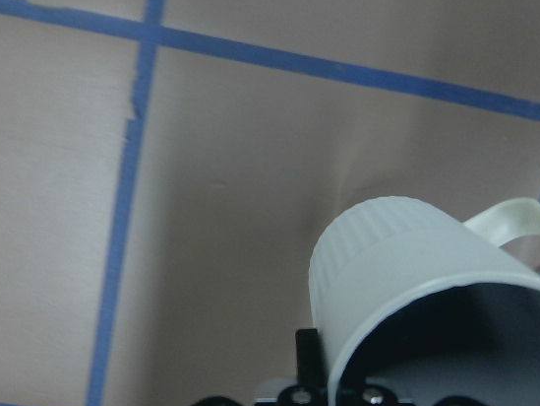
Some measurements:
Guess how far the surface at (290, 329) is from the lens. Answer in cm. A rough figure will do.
Its depth is about 27 cm.
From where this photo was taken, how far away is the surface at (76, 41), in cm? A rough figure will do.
It's roughly 23 cm from the lens.
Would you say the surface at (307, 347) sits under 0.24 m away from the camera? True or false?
True
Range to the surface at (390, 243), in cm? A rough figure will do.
Maybe 16 cm.
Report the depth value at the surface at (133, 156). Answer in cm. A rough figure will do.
I'd estimate 25 cm.
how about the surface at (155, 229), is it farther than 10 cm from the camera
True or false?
True
